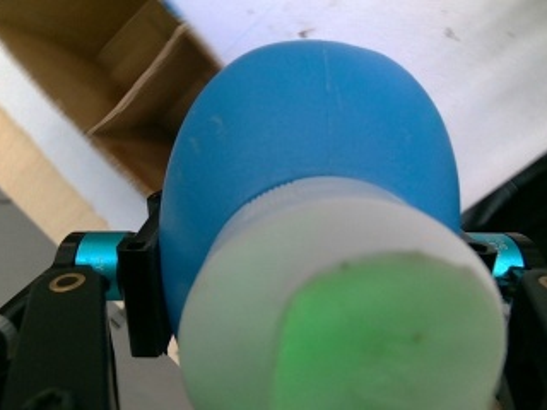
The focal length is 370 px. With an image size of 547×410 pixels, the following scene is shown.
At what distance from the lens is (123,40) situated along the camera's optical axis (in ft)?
1.251

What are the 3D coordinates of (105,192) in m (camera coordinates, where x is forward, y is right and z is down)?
(0.423, -0.196, -0.015)

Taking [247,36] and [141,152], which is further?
[247,36]

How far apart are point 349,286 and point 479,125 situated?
41.2 centimetres

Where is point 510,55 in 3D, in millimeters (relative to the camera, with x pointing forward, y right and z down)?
(379, 236, -150)

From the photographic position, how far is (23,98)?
0.400 meters

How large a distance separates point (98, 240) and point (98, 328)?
0.111ft

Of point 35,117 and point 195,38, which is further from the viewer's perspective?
point 35,117

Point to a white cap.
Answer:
(339,308)

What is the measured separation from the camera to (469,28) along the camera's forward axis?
37.4 cm

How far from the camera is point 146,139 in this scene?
1.031 ft

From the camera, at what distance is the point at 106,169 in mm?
416

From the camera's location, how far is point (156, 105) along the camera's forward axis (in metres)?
0.303

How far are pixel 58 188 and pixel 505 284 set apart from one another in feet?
1.500

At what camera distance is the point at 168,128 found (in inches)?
15.00

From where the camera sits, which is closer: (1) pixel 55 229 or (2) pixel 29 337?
(2) pixel 29 337

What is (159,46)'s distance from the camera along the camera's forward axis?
38.2 centimetres

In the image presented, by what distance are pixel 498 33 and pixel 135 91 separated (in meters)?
0.354
